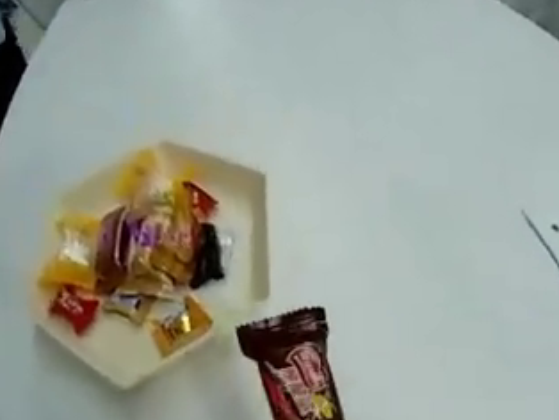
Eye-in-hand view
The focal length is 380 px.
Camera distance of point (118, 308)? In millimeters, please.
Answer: 262 mm or so.
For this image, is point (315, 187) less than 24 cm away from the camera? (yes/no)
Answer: no
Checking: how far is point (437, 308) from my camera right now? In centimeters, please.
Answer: It's about 26.6 cm away.
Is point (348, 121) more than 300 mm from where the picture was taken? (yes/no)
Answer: yes
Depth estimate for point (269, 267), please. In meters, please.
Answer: Its depth is about 0.253 m.
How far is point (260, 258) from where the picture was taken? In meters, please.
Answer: Point (260, 258) sits about 0.276 m away.
